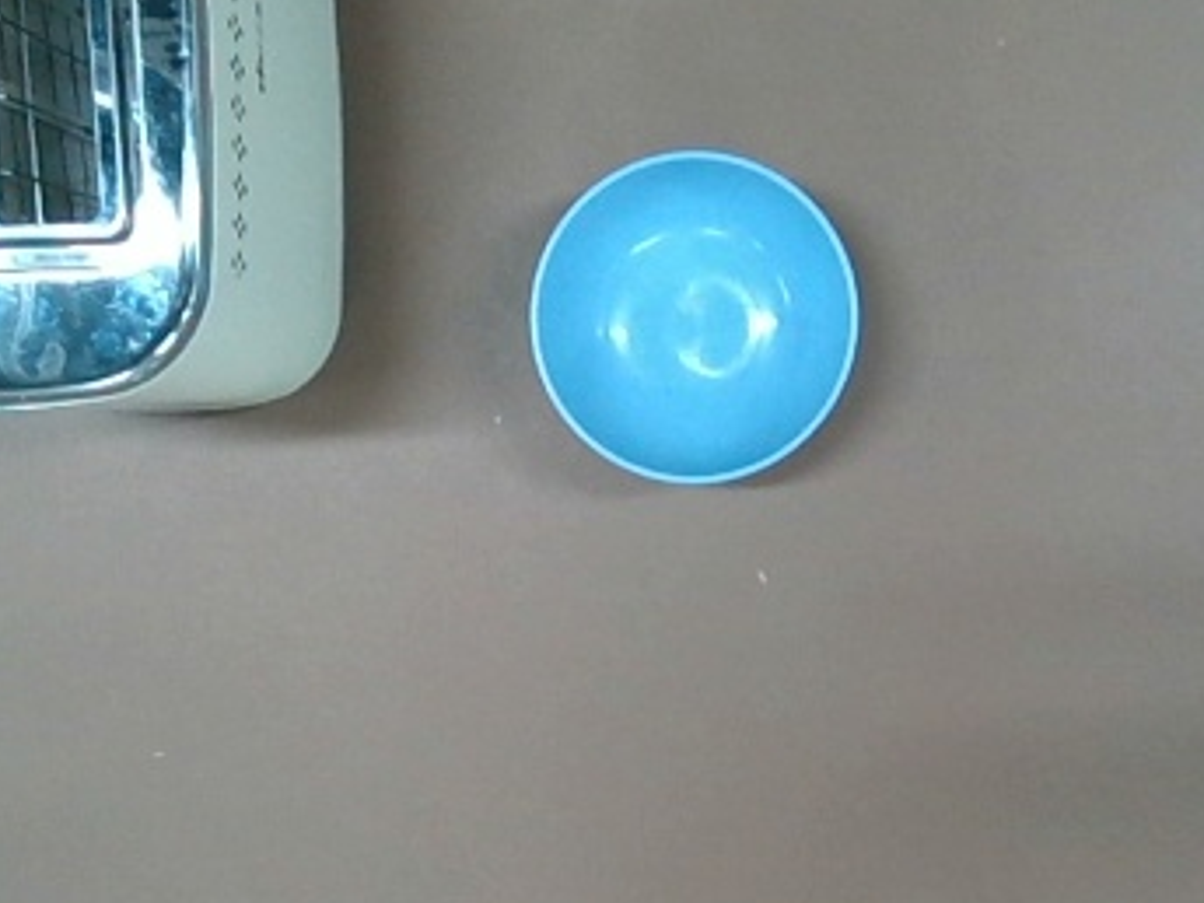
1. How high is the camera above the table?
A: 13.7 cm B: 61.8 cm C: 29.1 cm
B
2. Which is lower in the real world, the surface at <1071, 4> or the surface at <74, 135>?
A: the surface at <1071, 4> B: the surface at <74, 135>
A
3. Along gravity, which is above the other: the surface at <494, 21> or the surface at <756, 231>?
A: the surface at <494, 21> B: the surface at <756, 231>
B
